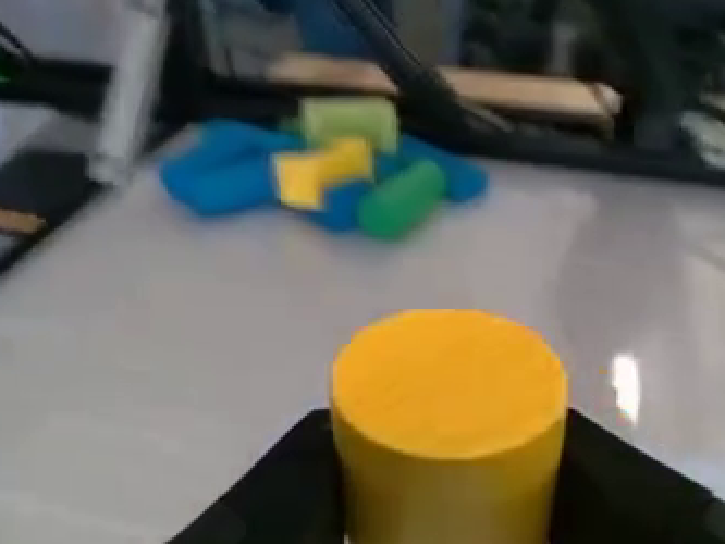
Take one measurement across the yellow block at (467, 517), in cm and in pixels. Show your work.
Actual size ≈ 2.5 cm
Endpoints: (349, 517), (549, 517)
Size in the image = 549 - 349 = 200 px
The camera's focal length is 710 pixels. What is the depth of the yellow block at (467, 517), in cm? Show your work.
Distance = focal length * actual size / size in the image = 710 * 2.5 / 200 = 8.9 cm
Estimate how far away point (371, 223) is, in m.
0.426
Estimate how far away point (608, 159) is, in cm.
49.3
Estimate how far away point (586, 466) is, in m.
0.084
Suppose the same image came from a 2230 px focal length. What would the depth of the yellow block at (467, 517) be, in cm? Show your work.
Distance = focal length * actual size / size in the image = 2230 * 2.5 / 200 = 27.9 cm
